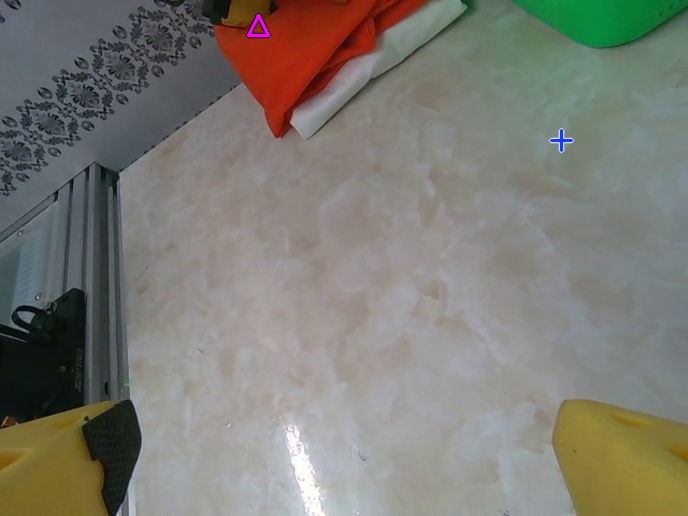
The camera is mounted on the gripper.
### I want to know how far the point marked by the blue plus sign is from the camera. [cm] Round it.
~28 centimeters

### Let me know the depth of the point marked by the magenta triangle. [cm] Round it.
~38 centimeters

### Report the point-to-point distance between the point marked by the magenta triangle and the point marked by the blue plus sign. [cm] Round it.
~28 centimeters

